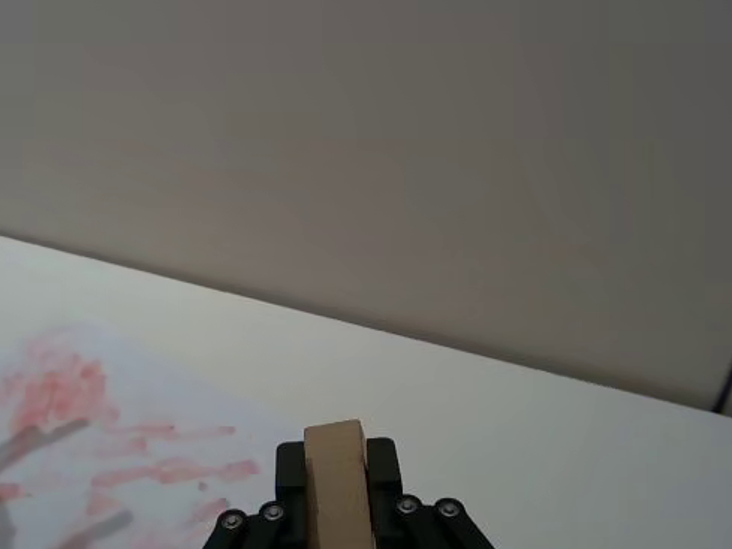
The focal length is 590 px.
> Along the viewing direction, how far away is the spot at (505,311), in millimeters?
377
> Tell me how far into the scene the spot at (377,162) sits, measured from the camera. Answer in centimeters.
36.2
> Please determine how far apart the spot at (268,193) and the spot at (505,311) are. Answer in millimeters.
181
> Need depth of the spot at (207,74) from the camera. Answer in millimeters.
386
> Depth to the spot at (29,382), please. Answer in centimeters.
39.8
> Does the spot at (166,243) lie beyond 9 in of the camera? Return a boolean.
true
